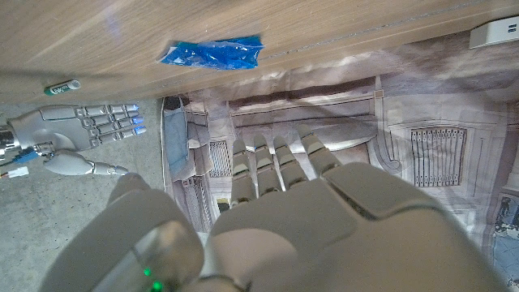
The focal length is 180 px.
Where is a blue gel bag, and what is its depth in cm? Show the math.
Pixel: (210, 53)
Edge pixels: (159, 60), (260, 51)
Size in the image = √((260 − 159)² + (60 − 51)²) = 101 px
Real size ≈ 19.7 cm
Depth = focal length × real size ÷ size in the image = 180 × 19.7 ÷ 101 = 35.1 cm
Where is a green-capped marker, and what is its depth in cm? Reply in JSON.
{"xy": [60, 85], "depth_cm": 44.5}
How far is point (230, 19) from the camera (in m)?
0.246
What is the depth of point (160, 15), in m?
0.213
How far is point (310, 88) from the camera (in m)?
0.697
